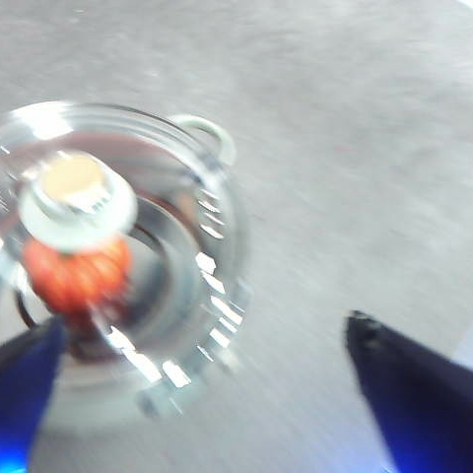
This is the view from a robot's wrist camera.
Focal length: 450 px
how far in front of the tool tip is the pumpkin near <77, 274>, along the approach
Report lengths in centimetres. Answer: 17.1 centimetres
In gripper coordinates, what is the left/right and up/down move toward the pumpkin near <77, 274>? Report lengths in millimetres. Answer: left 91 millimetres / down 63 millimetres
